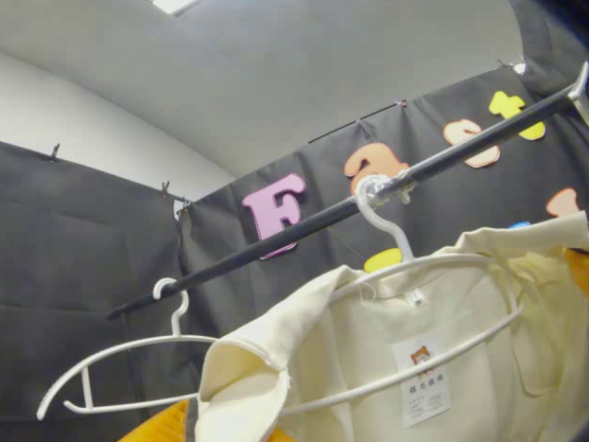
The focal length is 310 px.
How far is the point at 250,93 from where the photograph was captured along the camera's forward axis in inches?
88.59

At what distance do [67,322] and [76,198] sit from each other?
599 mm

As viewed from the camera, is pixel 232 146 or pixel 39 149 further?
pixel 232 146

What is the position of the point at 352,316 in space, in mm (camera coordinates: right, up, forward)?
(54, -90, 247)

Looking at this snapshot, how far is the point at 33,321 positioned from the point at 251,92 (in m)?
2.294

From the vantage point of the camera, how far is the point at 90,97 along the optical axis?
1.603m

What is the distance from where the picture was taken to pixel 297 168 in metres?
1.316

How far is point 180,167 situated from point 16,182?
1453mm

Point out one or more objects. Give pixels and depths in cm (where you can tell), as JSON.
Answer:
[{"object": "black rail", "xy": [349, 207], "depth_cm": 31.1}, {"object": "cream shirt", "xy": [448, 373]}, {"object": "white hanger", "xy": [407, 256]}]

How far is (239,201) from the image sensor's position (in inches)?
53.72

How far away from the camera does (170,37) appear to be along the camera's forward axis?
159.1 centimetres

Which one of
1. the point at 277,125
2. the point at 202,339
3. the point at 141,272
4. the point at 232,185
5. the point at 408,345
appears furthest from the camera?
the point at 277,125

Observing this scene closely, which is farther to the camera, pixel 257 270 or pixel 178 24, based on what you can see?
pixel 178 24

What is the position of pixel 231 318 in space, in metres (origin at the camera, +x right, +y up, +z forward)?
(-0.222, -0.413, 1.056)

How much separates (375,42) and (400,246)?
245.4 centimetres

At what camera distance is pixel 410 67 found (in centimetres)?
221.8

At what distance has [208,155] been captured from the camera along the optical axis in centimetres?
279.8

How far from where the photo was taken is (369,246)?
3.264 feet
